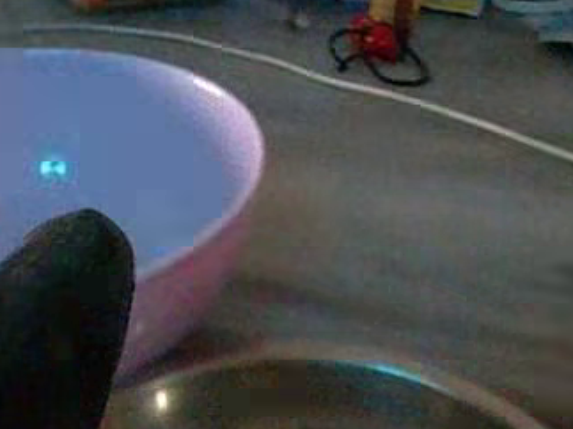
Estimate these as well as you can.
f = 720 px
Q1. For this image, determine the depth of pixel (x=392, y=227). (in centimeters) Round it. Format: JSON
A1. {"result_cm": 28}

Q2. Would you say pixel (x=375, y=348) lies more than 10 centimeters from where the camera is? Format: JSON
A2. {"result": true}

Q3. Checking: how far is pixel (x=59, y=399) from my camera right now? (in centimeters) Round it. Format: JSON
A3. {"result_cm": 8}

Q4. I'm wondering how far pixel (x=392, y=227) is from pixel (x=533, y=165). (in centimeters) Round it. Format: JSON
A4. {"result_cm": 9}

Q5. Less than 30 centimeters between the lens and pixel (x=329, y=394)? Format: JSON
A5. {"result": true}

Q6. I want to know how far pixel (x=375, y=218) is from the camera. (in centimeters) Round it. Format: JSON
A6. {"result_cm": 28}

